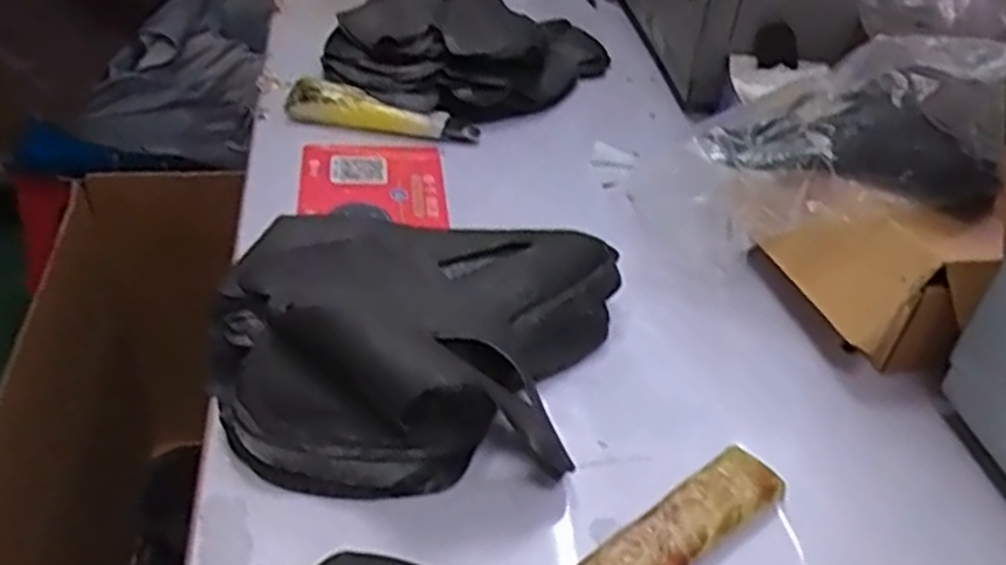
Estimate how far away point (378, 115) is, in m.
0.752
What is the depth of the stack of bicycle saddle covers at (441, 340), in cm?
51.6
